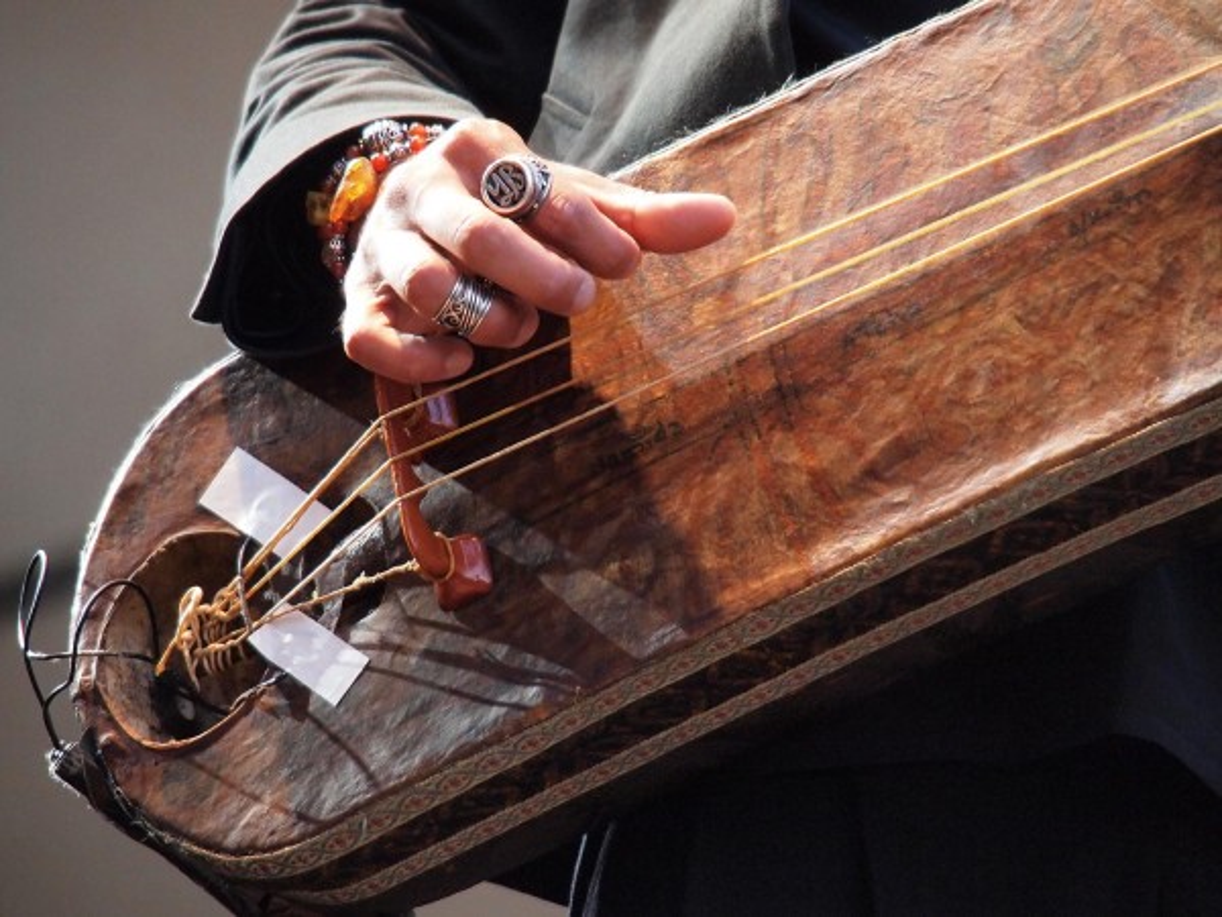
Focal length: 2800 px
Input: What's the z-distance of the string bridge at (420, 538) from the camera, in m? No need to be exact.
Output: 0.92 m
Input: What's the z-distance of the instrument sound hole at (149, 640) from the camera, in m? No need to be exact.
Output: 1.00 m
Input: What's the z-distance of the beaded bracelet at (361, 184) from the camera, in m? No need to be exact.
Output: 1.01 m
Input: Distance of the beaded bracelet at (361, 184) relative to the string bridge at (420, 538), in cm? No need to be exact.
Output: 16 cm
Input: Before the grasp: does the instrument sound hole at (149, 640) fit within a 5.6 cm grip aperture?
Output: no
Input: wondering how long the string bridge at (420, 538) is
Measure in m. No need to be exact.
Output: 0.08 m
